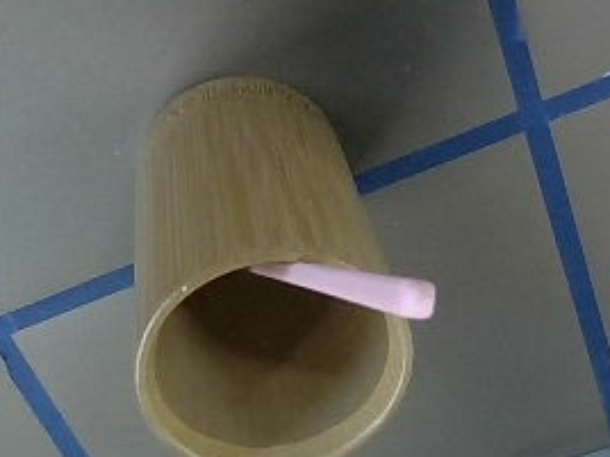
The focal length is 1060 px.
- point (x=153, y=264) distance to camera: 31.8 centimetres
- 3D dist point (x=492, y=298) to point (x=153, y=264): 19.3 centimetres
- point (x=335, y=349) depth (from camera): 35.8 centimetres
